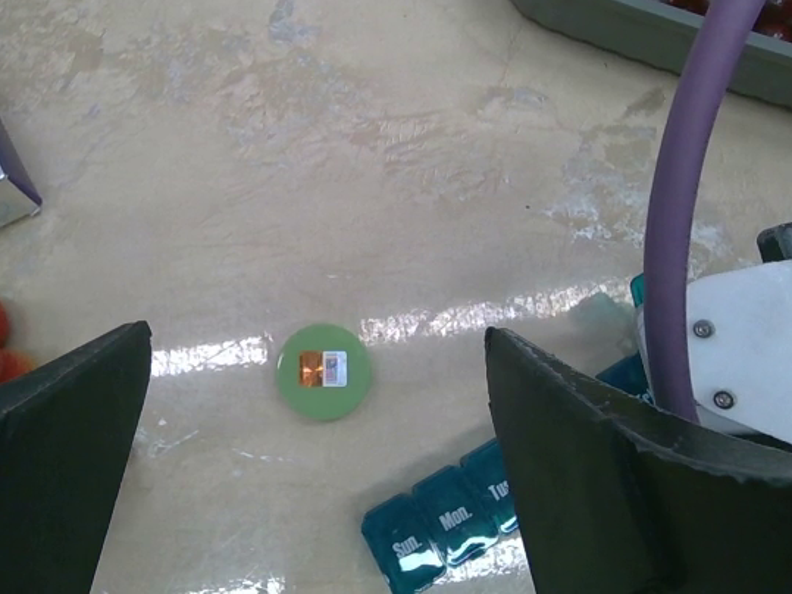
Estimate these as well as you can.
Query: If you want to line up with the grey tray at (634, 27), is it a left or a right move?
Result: Right, judging by the image.
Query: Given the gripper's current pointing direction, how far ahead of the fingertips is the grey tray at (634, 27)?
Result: 22.8 centimetres from the fingertips.
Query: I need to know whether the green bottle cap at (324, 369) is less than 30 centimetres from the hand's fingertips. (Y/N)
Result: Y.
